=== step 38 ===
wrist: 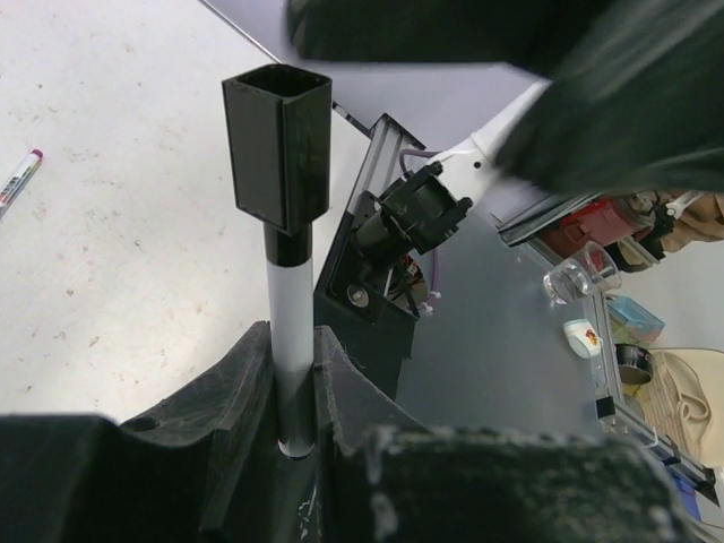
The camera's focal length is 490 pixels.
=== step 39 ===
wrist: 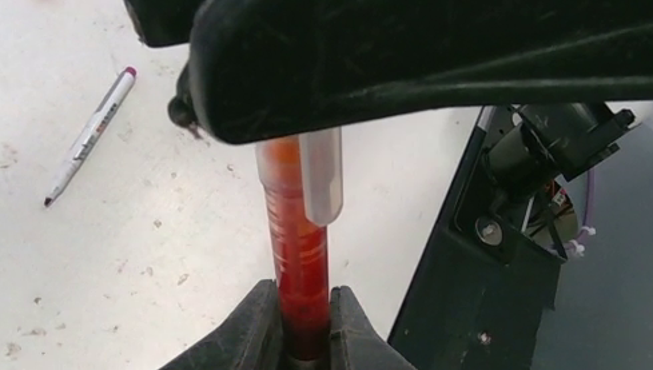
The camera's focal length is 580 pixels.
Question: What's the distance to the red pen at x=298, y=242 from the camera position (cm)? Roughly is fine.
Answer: 10

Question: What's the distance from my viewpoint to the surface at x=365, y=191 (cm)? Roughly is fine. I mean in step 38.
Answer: 68

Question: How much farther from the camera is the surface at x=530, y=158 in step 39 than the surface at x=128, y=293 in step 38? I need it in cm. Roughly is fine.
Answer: 13

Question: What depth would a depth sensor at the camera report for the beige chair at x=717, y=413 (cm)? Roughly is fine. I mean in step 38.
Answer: 137

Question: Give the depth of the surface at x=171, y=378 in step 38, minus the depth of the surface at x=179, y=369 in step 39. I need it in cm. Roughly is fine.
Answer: 30

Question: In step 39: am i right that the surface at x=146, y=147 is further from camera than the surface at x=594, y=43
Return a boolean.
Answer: true

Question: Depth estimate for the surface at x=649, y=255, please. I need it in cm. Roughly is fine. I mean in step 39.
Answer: 64

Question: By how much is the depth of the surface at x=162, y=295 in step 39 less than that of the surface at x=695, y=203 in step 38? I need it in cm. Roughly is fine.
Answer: 100

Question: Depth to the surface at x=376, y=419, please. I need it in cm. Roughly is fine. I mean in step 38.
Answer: 8

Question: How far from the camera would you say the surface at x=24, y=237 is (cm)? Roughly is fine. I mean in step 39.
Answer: 37

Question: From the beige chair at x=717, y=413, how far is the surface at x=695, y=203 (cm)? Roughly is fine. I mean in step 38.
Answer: 56

